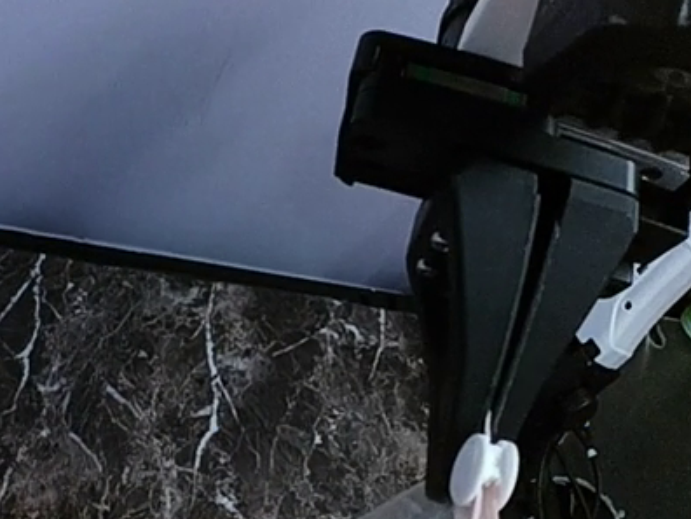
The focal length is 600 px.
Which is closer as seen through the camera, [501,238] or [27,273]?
[501,238]

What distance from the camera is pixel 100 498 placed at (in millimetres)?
381

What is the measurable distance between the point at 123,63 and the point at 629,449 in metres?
0.607

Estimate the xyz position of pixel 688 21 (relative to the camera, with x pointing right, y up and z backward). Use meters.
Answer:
(0.038, 0.025, -0.055)

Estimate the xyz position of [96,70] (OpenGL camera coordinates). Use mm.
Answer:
(-223, 174, -495)

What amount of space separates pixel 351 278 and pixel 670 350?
1.341ft

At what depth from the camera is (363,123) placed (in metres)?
0.135

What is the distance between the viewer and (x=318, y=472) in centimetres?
44.9

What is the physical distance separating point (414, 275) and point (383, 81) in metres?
0.061

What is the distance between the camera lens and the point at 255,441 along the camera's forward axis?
0.455 meters

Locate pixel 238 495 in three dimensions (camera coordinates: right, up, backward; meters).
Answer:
(-0.076, -0.175, -0.416)

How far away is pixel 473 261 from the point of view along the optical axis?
0.128 meters

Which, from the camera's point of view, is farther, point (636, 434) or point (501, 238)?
point (636, 434)

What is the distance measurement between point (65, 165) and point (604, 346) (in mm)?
517

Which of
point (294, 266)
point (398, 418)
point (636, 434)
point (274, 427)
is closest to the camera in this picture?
point (274, 427)

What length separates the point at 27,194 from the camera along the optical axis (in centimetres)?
57.7

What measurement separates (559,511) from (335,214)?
1.187 ft

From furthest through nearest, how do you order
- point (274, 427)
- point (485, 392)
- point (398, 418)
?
1. point (398, 418)
2. point (274, 427)
3. point (485, 392)

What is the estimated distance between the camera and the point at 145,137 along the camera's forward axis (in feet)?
1.789

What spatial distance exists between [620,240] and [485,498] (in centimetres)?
6.4

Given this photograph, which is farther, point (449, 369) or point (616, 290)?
point (616, 290)

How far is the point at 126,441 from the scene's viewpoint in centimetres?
42.2

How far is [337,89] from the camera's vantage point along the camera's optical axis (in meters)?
0.528
